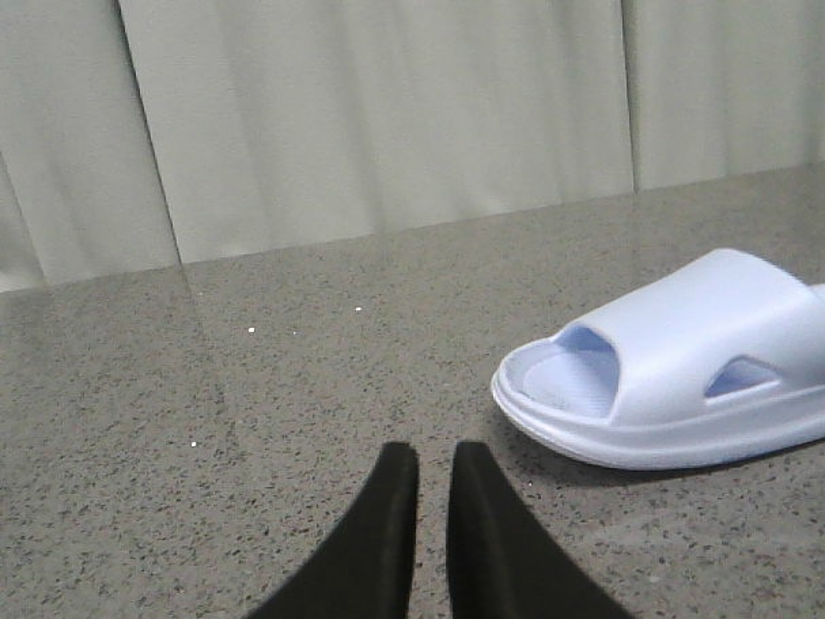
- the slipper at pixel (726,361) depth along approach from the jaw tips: 12 cm
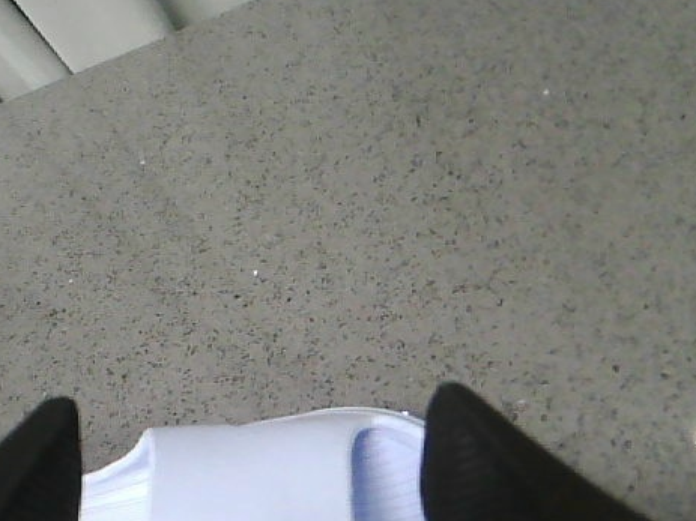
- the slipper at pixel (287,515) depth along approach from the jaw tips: 11 cm
